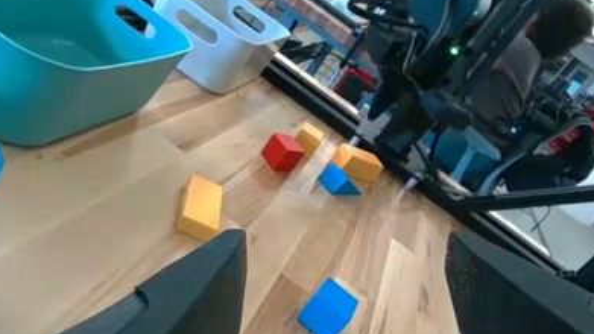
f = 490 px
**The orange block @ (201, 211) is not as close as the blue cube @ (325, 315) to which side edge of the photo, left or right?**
right

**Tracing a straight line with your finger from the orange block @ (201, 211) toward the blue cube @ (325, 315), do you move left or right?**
right

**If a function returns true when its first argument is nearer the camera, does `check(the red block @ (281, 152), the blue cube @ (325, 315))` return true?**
no

